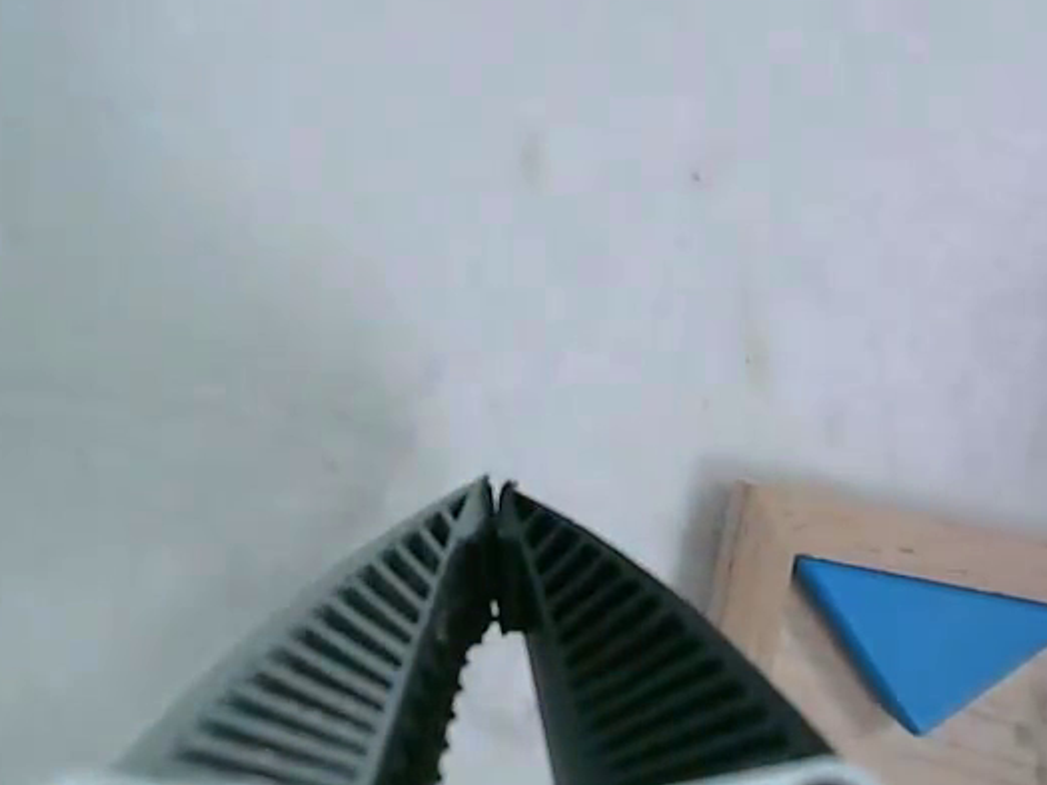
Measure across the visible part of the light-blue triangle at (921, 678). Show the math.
Physical span ≈ 2.3 cm
Edge pixels: (911, 731), (940, 585)
Apparent span = √((940 − 911)² + (731 − 585)²) = 149 px
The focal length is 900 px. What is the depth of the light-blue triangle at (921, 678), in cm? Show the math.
Depth = focal length × physical span ÷ apparent span = 900 × 2.3 ÷ 149 = 13.9 cm
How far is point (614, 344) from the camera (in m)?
0.152
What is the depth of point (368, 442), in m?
0.150
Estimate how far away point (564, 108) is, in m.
0.153
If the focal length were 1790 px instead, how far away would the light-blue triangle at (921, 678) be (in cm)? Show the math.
Depth = focal length × physical span ÷ apparent span = 1790 × 2.3 ÷ 149 = 27.6 cm
